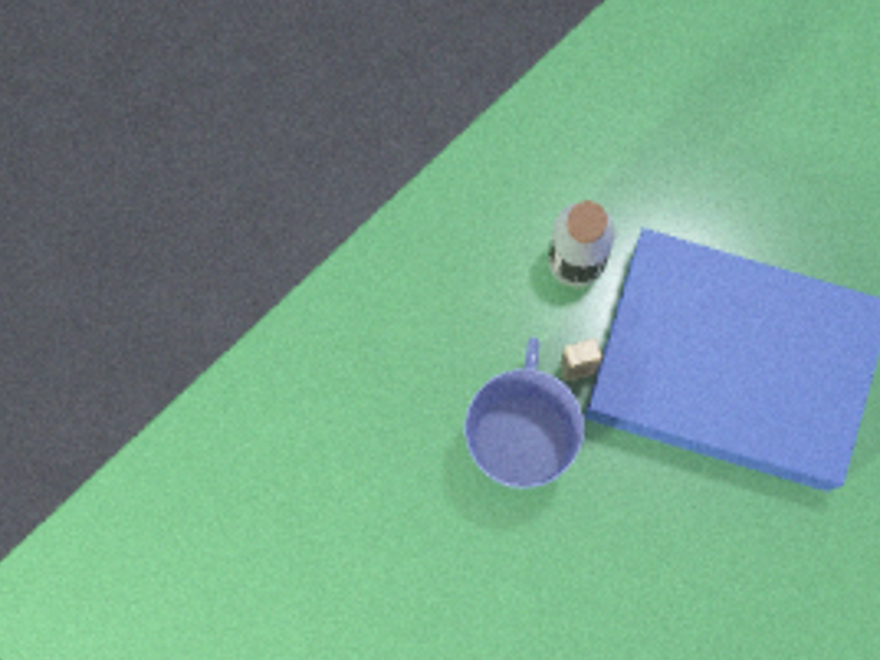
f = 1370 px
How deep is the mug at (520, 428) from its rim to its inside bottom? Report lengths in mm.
78
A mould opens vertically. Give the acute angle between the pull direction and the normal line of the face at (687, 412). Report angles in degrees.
0
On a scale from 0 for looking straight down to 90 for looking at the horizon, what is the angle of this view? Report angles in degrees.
12
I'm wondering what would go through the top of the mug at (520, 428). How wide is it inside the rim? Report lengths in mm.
89
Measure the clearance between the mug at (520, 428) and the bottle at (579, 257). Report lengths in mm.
62
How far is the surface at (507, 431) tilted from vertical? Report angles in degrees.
90
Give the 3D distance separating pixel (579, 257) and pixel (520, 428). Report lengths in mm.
153
